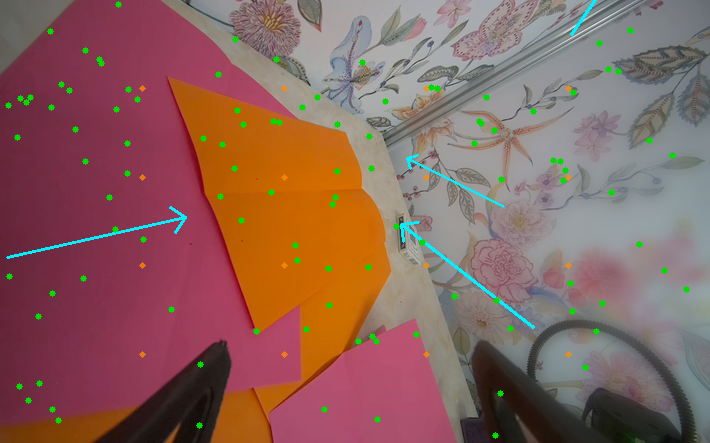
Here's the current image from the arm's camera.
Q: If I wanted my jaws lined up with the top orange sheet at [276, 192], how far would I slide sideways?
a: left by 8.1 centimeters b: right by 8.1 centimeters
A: a
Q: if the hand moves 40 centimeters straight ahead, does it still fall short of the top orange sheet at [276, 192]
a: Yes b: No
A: b
